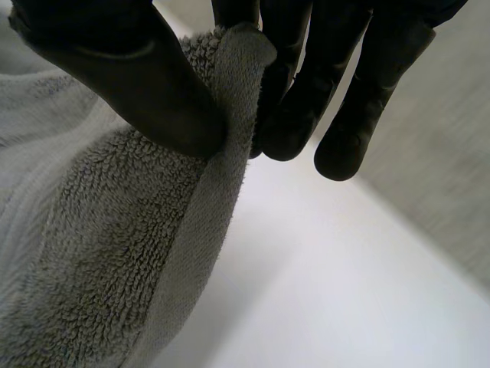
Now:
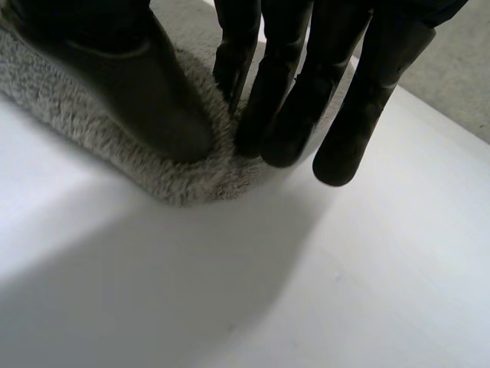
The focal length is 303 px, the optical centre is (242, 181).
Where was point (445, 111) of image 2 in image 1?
[380, 198]
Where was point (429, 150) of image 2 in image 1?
[352, 241]
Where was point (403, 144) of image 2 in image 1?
[327, 234]
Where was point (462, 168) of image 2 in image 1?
[378, 259]
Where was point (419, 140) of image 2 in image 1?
[344, 230]
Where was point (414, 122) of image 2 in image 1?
[345, 211]
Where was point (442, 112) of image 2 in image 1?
[377, 199]
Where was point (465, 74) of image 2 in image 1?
[395, 171]
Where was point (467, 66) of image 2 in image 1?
[397, 164]
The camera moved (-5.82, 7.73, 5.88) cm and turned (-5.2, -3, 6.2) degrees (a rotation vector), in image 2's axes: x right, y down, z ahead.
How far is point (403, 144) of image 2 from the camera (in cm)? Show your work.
In image 1: (327, 234)
Lens distortion: small
Corrected for the turn = (327, 234) rotated by (5.2, 3, -6.2) degrees = (347, 196)
Disparity in x = 347 − 403 = -56 px
Pixels from centre = 347 − 242 = 105 px
Depth = (focal length × move right − pixels from centre × move ahead) ÷ disparity = (303 × (-5.82) − 105 × 5.88) ÷ (-56) = (-1763.46 − 617.4) ÷ (-56) = -2380.86 ÷ (-56) = 42.5 cm
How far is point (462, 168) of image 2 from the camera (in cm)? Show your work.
In image 1: (378, 259)
Lens distortion: small
Corrected for the turn = (378, 259) rotated by (5.2, 3, -6.2) degrees = (401, 216)
Disparity in x = 401 − 462 = -61 px
Pixels from centre = 401 − 242 = 159 px
Depth = (focal length × move right − pixels from centre × move ahead) ÷ disparity = (303 × (-5.82) − 159 × 5.88) ÷ (-61) = (-1763.46 − 934.92) ÷ (-61) = -2698.38 ÷ (-61) = 44.2 cm
